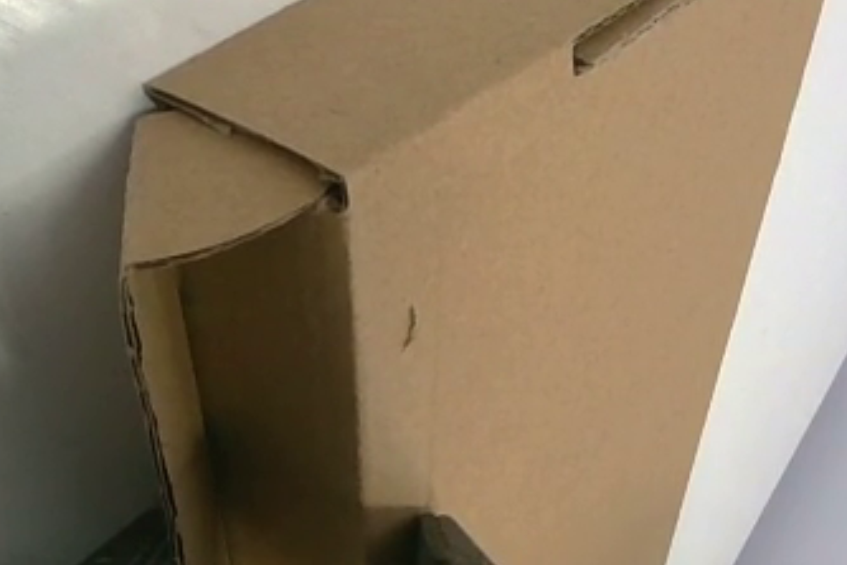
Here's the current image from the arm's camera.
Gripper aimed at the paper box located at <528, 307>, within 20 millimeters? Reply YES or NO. NO
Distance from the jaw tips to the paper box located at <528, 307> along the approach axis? 1.6 centimeters.
